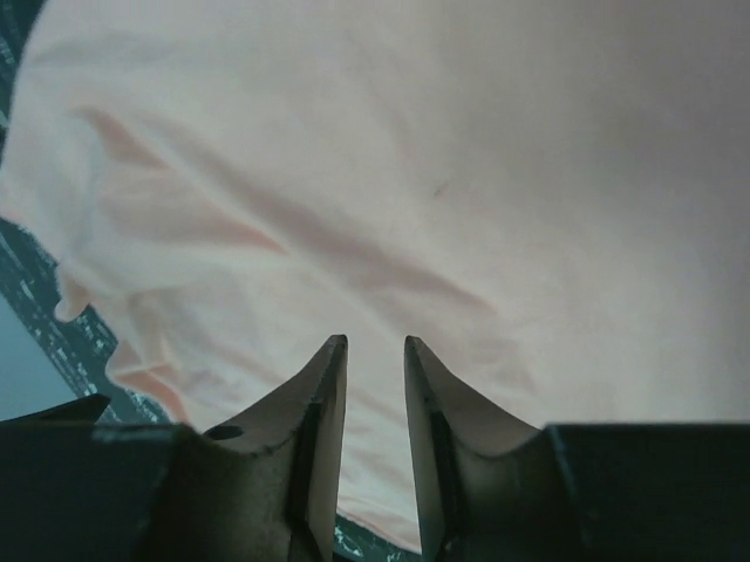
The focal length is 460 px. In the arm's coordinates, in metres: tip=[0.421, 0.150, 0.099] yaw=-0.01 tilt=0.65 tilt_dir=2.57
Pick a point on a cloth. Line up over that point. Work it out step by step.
Cloth: pixel (504, 182)
Going straight down, the gripper lands at: (470, 252)
Offset right in the picture ≈ 0.012 m
Offset up in the picture ≈ 0.035 m
Picture right, in the arm's axes = (cos(yaw), sin(yaw)) = (cos(-0.01), sin(-0.01)) = (1.000, -0.010)
Picture up, in the arm's axes = (-sin(yaw), cos(yaw)) = (0.010, 1.000)
Move = offset right * picture right + offset up * picture up = 0.012 * (1.000, -0.010) + 0.035 * (0.010, 1.000) = (0.012, 0.035) m
Goal = tip + move = (0.421, 0.150) + (0.012, 0.035) = (0.433, 0.185) m
Length of the move = sqrt(0.012^2 + 0.035^2) = 0.037 m
Lined up before moving (within 0.02 m)? 0.037 >= 0.02, so no
